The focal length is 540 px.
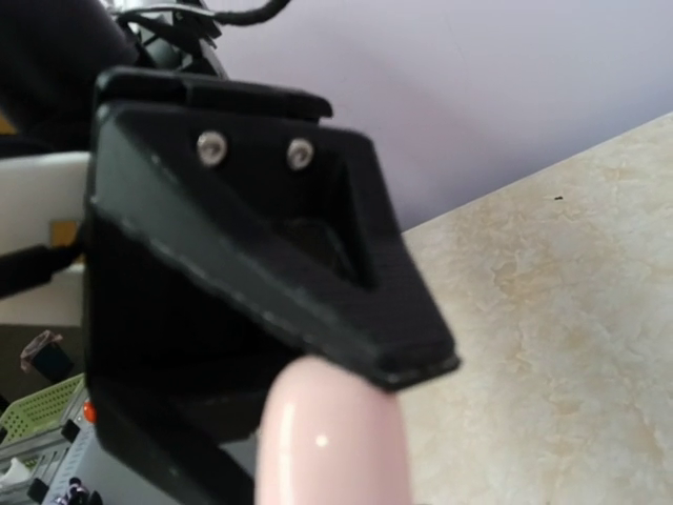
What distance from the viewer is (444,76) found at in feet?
2.228

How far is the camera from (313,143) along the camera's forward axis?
0.122 m

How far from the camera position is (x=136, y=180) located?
0.321ft

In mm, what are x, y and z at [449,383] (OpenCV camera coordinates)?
(105, 116, 464)

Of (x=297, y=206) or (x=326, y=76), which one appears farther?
(x=326, y=76)

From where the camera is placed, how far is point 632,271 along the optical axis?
1.475ft

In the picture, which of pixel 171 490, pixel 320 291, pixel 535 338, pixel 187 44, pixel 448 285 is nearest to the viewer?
pixel 320 291

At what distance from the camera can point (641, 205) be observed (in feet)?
1.688

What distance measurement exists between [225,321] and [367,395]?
0.248ft

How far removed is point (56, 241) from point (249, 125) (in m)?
0.060

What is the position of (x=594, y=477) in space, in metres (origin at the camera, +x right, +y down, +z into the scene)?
(0.175, 0.149, 0.320)

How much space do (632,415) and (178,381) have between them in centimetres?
33.6

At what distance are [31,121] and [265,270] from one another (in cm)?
13.6

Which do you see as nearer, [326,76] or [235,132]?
[235,132]

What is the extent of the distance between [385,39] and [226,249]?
0.641 metres

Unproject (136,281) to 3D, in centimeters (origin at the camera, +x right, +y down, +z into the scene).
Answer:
(-4.7, 0.7, 12.5)

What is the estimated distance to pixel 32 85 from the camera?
0.160m

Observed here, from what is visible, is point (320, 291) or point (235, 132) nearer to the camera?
point (320, 291)

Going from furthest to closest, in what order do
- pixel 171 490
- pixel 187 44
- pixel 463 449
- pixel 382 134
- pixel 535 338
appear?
1. pixel 382 134
2. pixel 535 338
3. pixel 463 449
4. pixel 187 44
5. pixel 171 490

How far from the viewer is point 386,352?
0.253ft

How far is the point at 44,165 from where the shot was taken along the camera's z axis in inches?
4.86

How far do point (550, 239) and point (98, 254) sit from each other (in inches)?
20.69

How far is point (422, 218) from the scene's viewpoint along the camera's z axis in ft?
2.584
